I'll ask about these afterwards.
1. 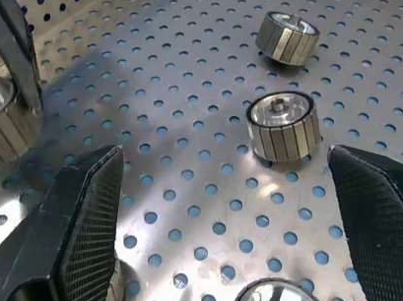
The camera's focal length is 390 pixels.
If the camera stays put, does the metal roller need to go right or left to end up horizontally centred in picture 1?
left
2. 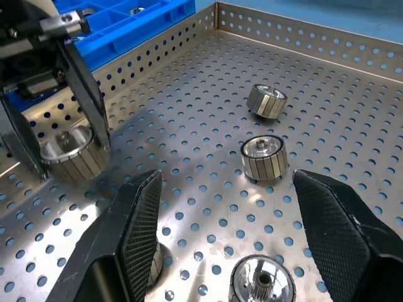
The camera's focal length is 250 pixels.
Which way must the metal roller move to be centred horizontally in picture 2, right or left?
left
